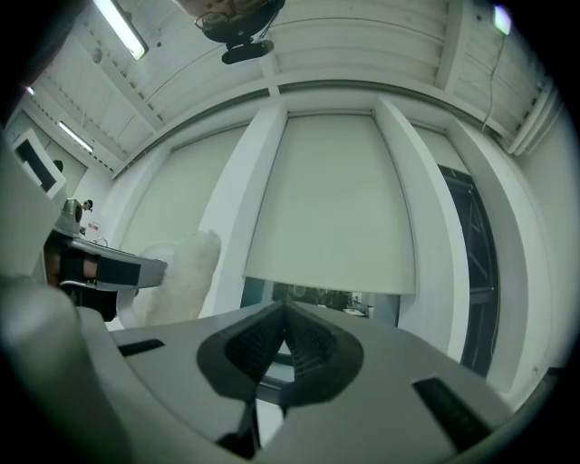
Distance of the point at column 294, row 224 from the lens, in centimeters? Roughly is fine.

~64 cm

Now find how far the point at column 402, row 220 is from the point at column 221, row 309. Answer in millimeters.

~888 mm

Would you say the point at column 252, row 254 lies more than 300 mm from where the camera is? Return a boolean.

true

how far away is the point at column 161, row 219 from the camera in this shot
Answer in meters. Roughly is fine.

~0.92 m

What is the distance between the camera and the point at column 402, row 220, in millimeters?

~535 mm

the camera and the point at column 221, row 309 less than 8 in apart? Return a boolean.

false

